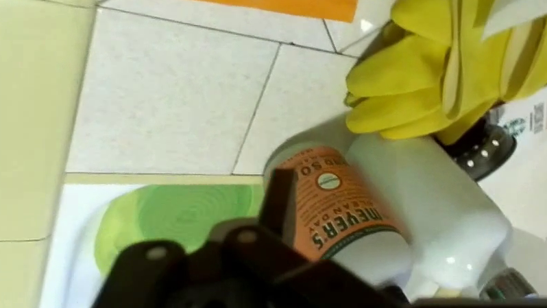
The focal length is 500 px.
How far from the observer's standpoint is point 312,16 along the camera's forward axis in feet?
0.988

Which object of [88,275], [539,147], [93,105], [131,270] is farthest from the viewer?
[539,147]

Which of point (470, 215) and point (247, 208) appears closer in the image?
point (470, 215)

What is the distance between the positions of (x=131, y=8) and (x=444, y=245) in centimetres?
23.0

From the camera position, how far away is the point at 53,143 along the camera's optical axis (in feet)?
0.985

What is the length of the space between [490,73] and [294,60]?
0.489ft

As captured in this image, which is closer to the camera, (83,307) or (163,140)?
(163,140)

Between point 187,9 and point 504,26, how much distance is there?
0.204 meters

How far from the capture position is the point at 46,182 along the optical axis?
31.4 centimetres

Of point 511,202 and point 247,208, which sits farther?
point 511,202

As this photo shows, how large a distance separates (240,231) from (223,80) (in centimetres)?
21.5

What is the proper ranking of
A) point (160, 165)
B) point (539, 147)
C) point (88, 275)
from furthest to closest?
point (539, 147)
point (88, 275)
point (160, 165)

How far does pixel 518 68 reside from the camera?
36.5 cm

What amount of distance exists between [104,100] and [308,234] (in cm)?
14.5

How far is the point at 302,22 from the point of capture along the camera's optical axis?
317 millimetres

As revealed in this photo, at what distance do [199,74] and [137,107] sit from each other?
41 mm

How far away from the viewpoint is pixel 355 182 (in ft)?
1.125

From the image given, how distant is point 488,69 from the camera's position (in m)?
0.354

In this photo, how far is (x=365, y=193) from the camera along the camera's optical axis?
0.336 metres

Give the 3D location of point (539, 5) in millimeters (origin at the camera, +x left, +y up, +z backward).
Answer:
(-166, 93, -294)

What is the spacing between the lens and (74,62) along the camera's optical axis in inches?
10.84

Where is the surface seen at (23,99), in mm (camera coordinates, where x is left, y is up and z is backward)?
(128, 29, -277)

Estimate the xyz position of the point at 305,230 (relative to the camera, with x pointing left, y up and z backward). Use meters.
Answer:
(-0.021, -0.049, -0.323)
